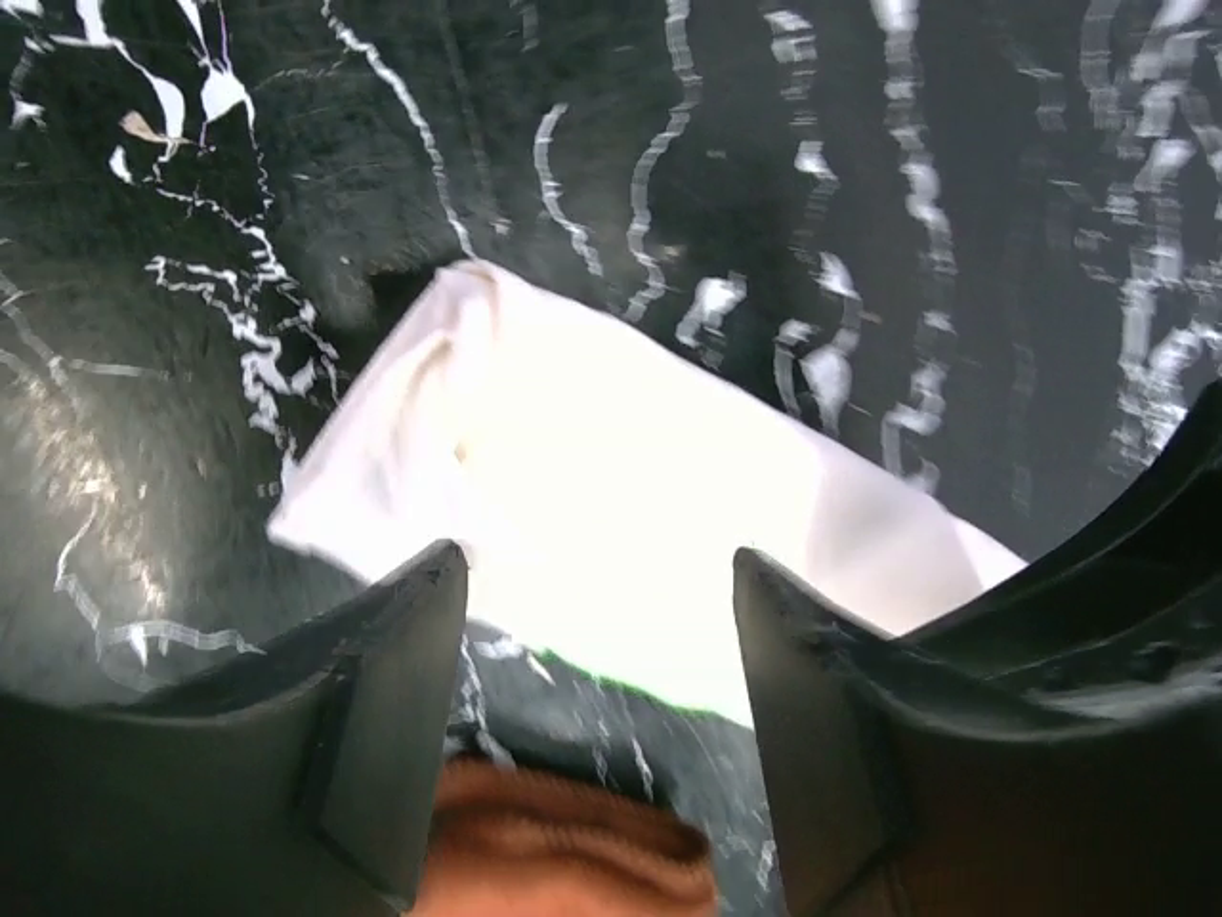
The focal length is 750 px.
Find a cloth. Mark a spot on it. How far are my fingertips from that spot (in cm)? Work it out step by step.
Where the fingertips would meet: at (604, 562), depth ~ 14.9 cm
Cloth: at (600, 476), depth ~ 20.3 cm
Ahead = object depth - fingertip depth = 20.3 - 14.9 = 5.4 cm
Right of the fingertips ~ -0.2 cm
Down from the fingertips ~ -1.6 cm
Straight-line distance = sqrt(ahead**2 + right**2 + down**2) = sqrt(5.4**2 + (-0.2)**2 + (-1.6)**2) = 5.6 cm
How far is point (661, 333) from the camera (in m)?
0.20
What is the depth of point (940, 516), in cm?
24.0
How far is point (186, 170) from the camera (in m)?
0.15
